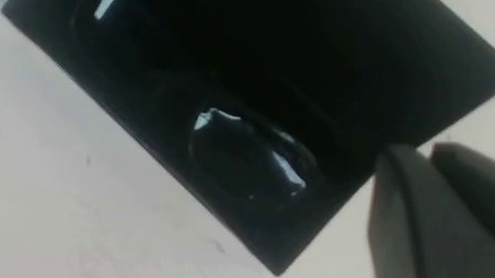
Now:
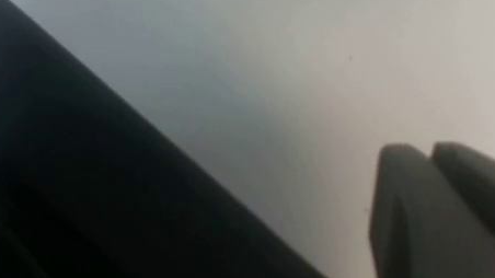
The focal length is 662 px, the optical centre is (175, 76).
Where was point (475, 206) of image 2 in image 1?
on the gripper
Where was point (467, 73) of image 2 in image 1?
out of view
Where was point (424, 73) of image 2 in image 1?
out of view
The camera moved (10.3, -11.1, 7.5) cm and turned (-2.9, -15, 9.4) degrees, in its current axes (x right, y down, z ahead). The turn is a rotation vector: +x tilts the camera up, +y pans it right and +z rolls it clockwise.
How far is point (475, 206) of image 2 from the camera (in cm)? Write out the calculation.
Same point in image 1: it moves with the camera, so can't triangulate
Estimated depth ≈ 8.6 cm
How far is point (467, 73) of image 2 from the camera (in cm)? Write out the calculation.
Same point in image 1: out of view, so can't triangulate
Estimated depth ≈ 20.0 cm
